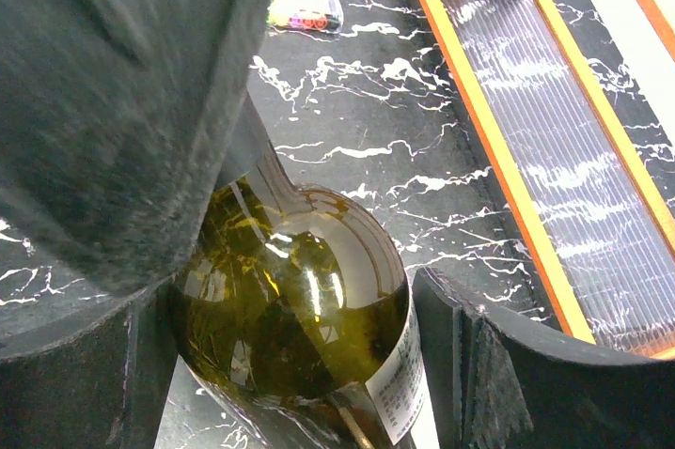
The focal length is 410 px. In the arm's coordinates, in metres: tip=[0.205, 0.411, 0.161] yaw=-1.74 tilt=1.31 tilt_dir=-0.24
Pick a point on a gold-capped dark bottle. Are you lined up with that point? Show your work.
Gold-capped dark bottle: pixel (293, 319)
Spot straight below the gripper: (304, 276)
Gap right in the image: about -0.011 m
Gap up in the image: about -0.024 m
Image right, in the arm's axes = (cos(yaw), sin(yaw)) = (cos(-1.74), sin(-1.74)) = (-0.168, -0.986)
Image up, in the arm's axes = (-sin(yaw), cos(yaw)) = (0.986, -0.168)
Move = gap right * image right + gap up * image up = -0.011 * (-0.168, -0.986) + (-0.024) * (0.986, -0.168) = (-0.022, 0.015) m
Target = tip + move = (0.205, 0.411) + (-0.022, 0.015) = (0.183, 0.426) m
Distance to move = sqrt((-0.022)^2 + 0.015^2) = 0.027 m
Lined up (within 0.02 m)? 0.027 >= 0.02, so no
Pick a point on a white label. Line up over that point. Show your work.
White label: pixel (396, 385)
Spot straight below the gripper: (304, 276)
Gap right in the image: about 0.023 m
Gap up in the image: about -0.039 m
Image right, in the arm's axes = (cos(yaw), sin(yaw)) = (cos(-1.74), sin(-1.74)) = (-0.168, -0.986)
Image up, in the arm's axes = (-sin(yaw), cos(yaw)) = (0.986, -0.168)
Move = gap right * image right + gap up * image up = 0.023 * (-0.168, -0.986) + (-0.039) * (0.986, -0.168) = (-0.042, -0.016) m
Target = tip + move = (0.205, 0.411) + (-0.042, -0.016) = (0.163, 0.395) m
Distance to move = sqrt((-0.042)^2 + (-0.016)^2) = 0.045 m
Lined up before the move (within 0.02 m)? 0.045 >= 0.02, so no
